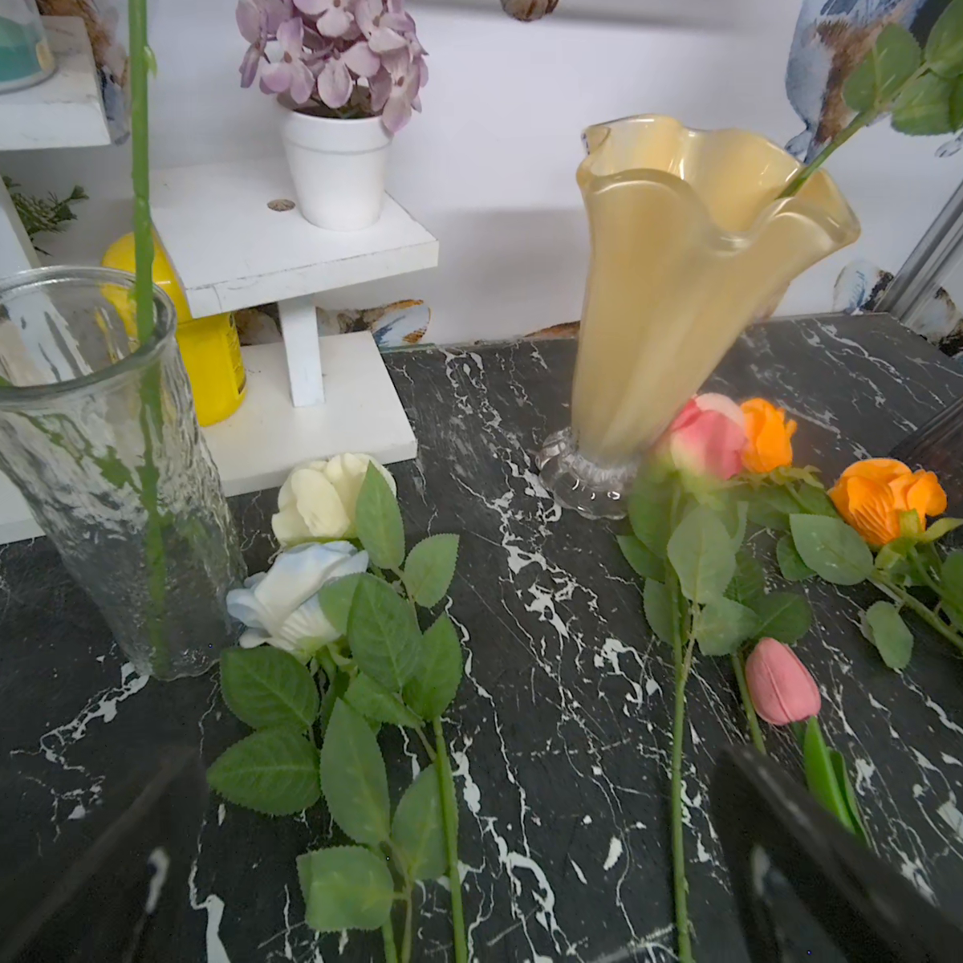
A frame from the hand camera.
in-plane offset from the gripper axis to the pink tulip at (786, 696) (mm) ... 184 right, 157 down
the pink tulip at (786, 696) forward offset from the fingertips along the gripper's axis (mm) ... 155
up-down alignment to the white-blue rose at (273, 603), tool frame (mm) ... 100 down
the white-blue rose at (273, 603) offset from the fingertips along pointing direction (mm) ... 163
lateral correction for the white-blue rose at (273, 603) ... left
